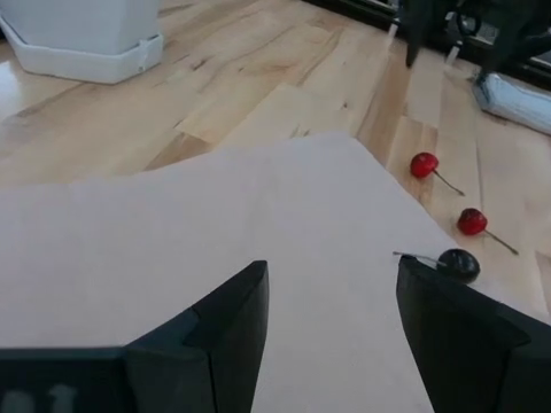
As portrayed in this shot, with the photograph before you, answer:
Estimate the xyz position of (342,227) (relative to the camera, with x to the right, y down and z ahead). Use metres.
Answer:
(0.047, 0.015, 0.257)

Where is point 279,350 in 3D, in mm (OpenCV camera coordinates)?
(2, 72, 185)

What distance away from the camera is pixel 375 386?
180mm

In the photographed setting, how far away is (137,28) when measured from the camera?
324mm

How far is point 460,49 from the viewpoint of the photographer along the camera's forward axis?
1.978 feet

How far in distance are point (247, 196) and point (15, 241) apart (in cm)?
13.4

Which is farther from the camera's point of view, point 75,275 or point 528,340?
point 75,275

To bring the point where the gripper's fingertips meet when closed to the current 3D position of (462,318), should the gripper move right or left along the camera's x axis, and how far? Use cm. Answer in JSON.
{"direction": "right", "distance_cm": 1.9}

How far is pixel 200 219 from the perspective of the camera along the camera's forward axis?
23.7 cm

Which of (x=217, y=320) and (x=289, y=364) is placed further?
(x=289, y=364)

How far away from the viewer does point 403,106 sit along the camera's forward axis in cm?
42.6

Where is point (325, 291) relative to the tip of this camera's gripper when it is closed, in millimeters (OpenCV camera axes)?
(13, 30, 107)

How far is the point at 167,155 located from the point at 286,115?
0.13 m

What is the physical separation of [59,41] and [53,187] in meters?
0.14

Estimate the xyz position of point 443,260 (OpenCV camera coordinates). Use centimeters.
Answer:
(11.0, 3.6, 23.6)

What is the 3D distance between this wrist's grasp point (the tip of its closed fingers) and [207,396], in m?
0.06

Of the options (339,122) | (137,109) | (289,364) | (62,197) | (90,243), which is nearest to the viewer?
(289,364)

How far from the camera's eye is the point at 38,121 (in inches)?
10.92

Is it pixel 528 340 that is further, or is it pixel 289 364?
pixel 289 364

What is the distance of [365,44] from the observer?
55.2 cm

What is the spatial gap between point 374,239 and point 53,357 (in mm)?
237

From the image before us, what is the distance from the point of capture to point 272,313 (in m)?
0.20

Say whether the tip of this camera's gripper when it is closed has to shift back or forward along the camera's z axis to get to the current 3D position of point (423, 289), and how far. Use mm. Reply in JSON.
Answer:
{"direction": "back", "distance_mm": 24}

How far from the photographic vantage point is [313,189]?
28.0 cm

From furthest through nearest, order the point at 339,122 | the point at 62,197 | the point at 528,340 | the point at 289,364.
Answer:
1. the point at 339,122
2. the point at 62,197
3. the point at 289,364
4. the point at 528,340

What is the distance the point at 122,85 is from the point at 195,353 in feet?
1.08

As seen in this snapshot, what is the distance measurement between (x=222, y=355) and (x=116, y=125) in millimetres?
269
